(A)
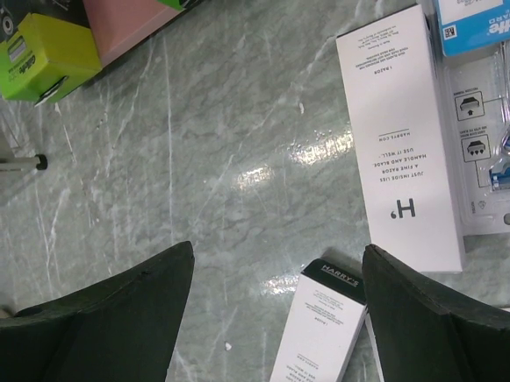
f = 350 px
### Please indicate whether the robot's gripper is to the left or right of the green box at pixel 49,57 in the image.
right

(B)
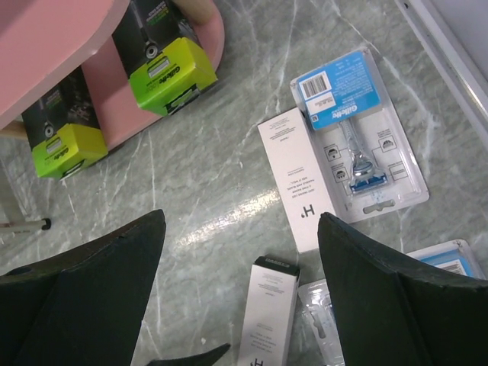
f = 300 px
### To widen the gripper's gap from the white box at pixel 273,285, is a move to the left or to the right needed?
left

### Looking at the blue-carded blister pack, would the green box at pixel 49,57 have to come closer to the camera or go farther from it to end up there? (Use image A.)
closer

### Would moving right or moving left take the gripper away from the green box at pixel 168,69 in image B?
right

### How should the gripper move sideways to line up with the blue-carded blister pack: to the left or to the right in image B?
right

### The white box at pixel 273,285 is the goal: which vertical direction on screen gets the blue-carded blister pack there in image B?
down

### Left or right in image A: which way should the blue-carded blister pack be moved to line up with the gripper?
left

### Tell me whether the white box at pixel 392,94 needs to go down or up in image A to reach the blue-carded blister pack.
up

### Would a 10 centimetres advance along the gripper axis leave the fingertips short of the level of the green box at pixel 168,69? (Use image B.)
yes

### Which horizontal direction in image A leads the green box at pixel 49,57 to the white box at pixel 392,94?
right

